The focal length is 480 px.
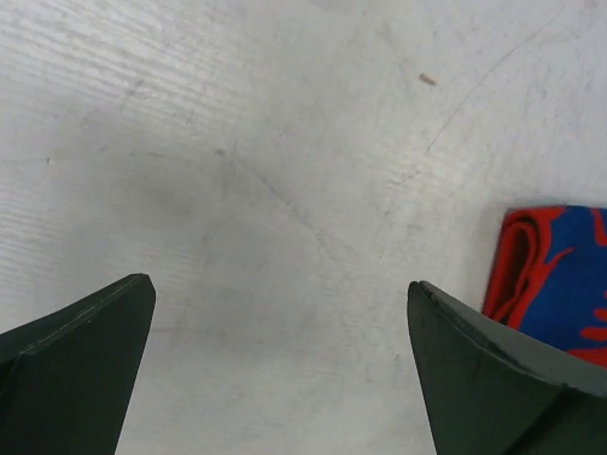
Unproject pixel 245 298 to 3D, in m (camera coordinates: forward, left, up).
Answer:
(0.253, 0.031, -0.038)

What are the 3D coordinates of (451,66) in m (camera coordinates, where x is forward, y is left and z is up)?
(0.269, -0.084, 0.090)

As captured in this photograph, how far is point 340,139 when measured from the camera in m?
0.253

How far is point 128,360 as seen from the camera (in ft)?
0.424

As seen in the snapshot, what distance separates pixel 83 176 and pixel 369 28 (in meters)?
0.158

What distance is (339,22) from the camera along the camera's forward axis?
0.238 m

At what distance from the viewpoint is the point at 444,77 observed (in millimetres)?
269

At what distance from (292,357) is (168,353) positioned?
0.234 ft

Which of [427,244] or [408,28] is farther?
[427,244]

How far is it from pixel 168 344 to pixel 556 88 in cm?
28.2

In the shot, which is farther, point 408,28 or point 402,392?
point 402,392

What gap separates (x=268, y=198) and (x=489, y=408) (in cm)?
17.3

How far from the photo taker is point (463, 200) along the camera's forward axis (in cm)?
29.6

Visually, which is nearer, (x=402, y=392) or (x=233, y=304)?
(x=233, y=304)

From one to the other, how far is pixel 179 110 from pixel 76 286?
95 millimetres

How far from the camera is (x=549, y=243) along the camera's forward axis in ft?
0.982

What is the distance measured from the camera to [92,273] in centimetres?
21.9

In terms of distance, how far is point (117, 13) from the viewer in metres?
0.199

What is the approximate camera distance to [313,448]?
0.972 ft

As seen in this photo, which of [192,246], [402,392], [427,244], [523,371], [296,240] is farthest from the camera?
[402,392]

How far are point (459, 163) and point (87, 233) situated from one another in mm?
210

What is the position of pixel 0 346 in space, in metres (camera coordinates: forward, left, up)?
(0.087, 0.057, -0.023)

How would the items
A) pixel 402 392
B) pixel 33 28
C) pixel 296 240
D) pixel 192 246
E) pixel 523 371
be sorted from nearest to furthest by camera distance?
pixel 523 371 < pixel 33 28 < pixel 192 246 < pixel 296 240 < pixel 402 392
